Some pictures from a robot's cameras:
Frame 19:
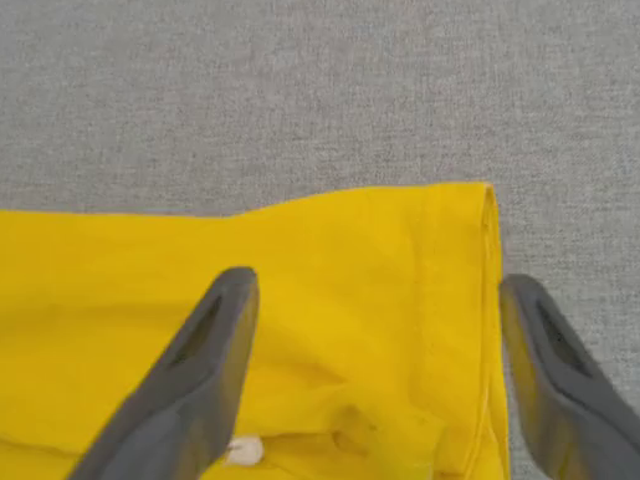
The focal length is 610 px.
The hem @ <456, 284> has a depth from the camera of 6.2 inches.
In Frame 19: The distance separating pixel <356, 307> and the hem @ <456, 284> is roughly 1.1 inches.
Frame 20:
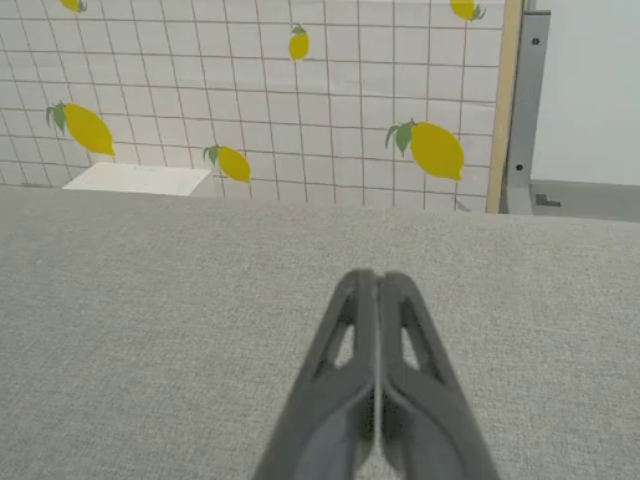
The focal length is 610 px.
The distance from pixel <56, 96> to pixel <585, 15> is 33.7 inches.
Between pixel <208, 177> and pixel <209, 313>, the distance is 27.9 inches.
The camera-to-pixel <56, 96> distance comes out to 41.2 inches.
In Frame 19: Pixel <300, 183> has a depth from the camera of 8.1 inches.
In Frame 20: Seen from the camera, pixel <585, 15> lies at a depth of 35.3 inches.
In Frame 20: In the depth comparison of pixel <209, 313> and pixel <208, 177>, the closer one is pixel <209, 313>.
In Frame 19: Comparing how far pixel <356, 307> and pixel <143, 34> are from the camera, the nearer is pixel <356, 307>.
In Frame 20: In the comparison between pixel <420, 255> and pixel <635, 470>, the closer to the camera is pixel <635, 470>.
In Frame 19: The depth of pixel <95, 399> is 7.0 inches.
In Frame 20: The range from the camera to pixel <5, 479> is 10.3 inches.
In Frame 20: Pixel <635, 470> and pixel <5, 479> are 10.2 inches apart.
